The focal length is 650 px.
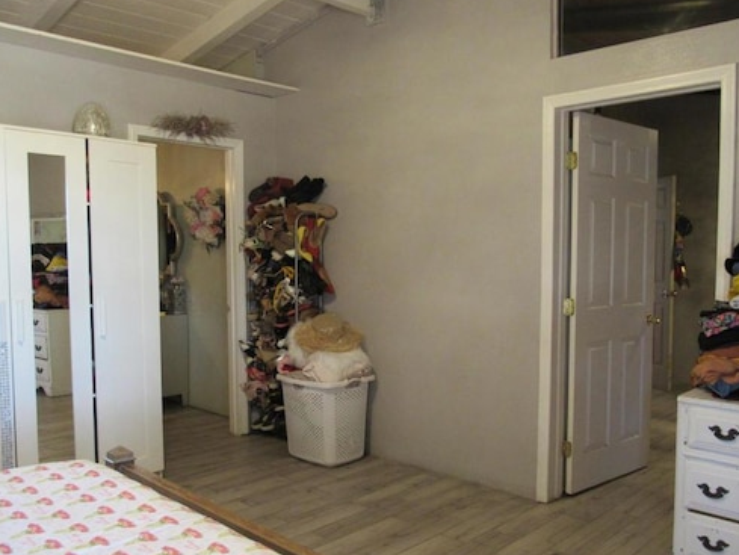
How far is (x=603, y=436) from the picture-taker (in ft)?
12.0

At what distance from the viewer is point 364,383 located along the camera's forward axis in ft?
13.9

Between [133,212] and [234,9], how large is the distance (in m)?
1.55

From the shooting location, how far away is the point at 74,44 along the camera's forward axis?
3.80m

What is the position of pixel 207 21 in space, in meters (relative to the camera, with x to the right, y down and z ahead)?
(-1.08, -1.72, 4.56)

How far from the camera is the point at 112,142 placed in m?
3.75

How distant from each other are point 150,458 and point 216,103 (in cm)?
242

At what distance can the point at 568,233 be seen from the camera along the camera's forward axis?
11.3ft

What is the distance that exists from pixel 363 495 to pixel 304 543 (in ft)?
2.19

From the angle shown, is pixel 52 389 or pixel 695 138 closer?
pixel 52 389

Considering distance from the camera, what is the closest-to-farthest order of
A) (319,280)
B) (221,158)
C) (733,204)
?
(733,204) < (319,280) < (221,158)

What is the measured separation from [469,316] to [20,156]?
2.50 m

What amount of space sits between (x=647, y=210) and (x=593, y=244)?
0.64m

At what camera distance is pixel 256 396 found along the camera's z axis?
472 centimetres

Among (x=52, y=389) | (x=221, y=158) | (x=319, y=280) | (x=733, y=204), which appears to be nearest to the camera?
(x=733, y=204)

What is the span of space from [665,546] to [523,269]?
1.51 metres

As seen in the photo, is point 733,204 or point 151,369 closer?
point 733,204

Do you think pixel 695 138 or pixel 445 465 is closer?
pixel 445 465

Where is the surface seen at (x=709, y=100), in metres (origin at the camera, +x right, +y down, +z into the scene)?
(3.05, -1.59, 5.75)

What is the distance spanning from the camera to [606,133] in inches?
141

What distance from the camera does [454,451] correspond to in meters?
3.87

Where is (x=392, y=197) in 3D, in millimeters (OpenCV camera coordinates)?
(148, -508, 4179)

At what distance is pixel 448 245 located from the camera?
12.7 feet
